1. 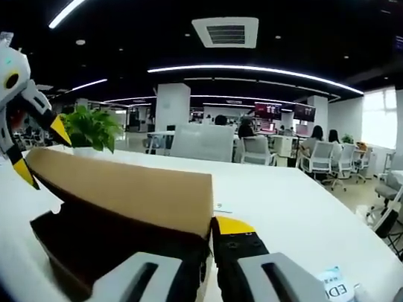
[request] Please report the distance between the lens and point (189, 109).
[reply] 485 centimeters.
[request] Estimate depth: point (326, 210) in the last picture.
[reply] 38 centimeters.
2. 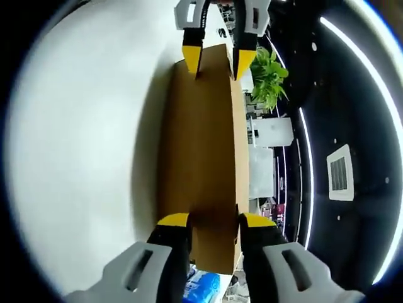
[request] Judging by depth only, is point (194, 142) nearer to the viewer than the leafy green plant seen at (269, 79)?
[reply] Yes.
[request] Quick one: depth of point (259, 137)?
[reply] 527 centimeters.
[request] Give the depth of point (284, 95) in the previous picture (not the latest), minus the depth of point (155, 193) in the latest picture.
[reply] 457 centimeters.
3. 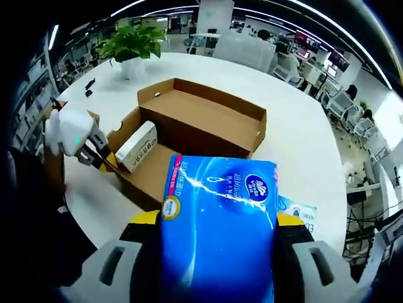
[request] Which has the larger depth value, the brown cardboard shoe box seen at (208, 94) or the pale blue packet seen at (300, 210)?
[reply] The brown cardboard shoe box.
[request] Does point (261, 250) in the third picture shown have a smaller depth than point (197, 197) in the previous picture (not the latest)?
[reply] Yes.
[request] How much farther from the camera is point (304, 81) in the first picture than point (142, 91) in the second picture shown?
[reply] 366 centimeters.
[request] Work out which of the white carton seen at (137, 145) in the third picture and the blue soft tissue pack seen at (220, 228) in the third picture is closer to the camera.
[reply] The blue soft tissue pack.
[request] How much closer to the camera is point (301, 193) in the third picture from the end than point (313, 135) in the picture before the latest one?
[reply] 241 centimeters.
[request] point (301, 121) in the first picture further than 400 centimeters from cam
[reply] No.
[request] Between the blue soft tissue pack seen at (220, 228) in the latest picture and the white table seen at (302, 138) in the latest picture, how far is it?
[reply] 50 centimeters.
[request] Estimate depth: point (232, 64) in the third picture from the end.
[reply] 324 centimeters.
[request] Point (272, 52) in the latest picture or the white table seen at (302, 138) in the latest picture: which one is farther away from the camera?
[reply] Point (272, 52) in the latest picture.
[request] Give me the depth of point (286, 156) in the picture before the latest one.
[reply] 495 centimeters.
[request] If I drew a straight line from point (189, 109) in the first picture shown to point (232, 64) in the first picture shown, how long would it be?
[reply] 208 centimeters.
